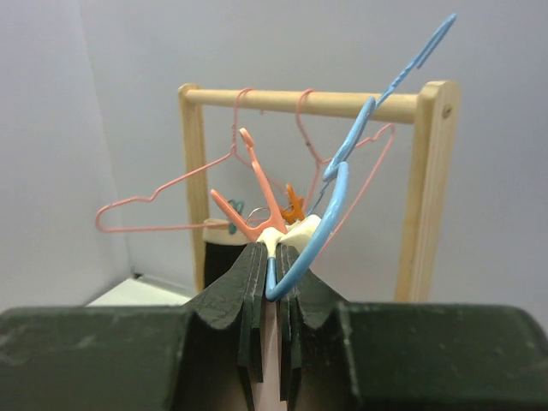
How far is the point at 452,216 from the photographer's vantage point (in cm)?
63.0

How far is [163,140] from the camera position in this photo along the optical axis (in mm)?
872

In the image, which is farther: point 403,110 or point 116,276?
point 116,276

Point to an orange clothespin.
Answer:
(275,217)

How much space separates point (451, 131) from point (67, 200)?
89.5 cm

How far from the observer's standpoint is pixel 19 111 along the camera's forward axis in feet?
2.419

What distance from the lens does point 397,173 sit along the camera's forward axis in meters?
0.646

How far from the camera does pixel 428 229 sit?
33.9 centimetres

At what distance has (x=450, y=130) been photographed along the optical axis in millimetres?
318

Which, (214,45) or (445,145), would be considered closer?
(445,145)

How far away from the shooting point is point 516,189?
0.571m

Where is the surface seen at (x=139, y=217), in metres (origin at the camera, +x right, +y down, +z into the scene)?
(-0.402, 0.041, 1.016)

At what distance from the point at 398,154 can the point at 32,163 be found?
80.9cm

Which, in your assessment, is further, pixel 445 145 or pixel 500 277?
pixel 500 277

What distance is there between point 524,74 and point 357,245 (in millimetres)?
416

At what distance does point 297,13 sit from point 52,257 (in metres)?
0.810

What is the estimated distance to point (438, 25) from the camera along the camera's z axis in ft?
1.741

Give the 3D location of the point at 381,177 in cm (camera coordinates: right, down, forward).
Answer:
(21.5, -5.3, 66.4)

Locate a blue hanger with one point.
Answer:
(336,201)
